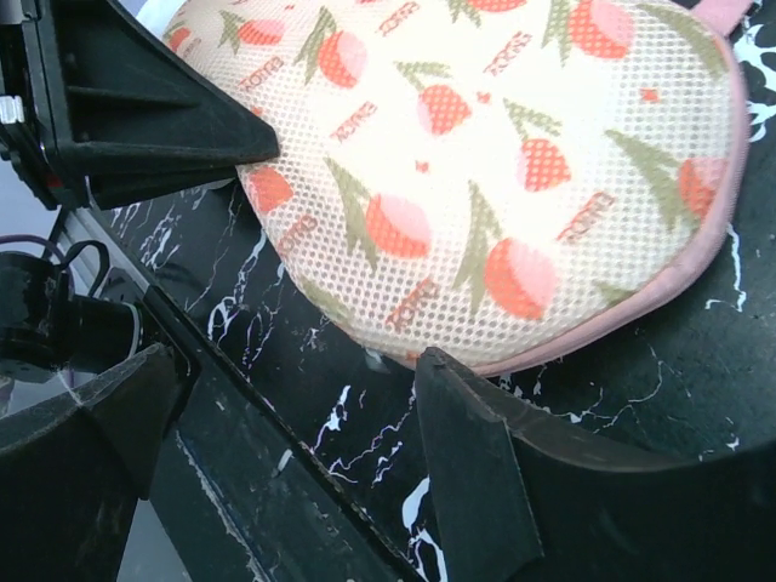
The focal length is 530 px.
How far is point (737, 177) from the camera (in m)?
0.168
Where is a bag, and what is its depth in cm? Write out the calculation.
Location: (494, 194)
Opposite edges: (244, 187), (737, 187)
Size in pixels = 737 − 244 = 493 px
Physical size ≈ 17.2 cm
Distance = focal length × physical size ÷ size in pixels = 530 × 17.2 ÷ 493 = 18.5 cm
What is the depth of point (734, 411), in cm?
16.8
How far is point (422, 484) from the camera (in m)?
0.240
